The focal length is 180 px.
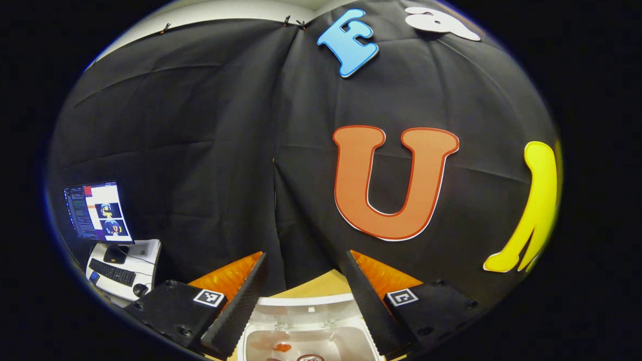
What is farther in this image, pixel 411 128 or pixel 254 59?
pixel 254 59

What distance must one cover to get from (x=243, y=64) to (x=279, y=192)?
0.612m

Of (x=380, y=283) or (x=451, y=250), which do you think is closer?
(x=380, y=283)

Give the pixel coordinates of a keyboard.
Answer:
(112, 271)

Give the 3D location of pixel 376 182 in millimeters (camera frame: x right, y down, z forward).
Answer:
(124, 6, 374)

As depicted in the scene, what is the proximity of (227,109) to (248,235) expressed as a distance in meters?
0.574

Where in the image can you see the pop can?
(309,359)

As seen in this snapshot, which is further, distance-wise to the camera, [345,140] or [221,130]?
[221,130]

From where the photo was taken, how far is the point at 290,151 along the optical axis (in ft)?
1.857

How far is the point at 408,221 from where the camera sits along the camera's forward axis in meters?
0.321

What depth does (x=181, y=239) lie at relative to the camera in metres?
0.560

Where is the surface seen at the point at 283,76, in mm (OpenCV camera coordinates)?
(-137, -459, 542)

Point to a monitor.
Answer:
[98,212]

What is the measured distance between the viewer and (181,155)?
0.491m

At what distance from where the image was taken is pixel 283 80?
54.4 centimetres

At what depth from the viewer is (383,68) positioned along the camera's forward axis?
31.8 cm

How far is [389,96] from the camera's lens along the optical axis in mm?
327

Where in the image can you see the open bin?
(307, 300)

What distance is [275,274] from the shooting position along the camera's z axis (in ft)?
2.237

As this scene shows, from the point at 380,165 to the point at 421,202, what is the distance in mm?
128

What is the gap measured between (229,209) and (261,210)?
132mm
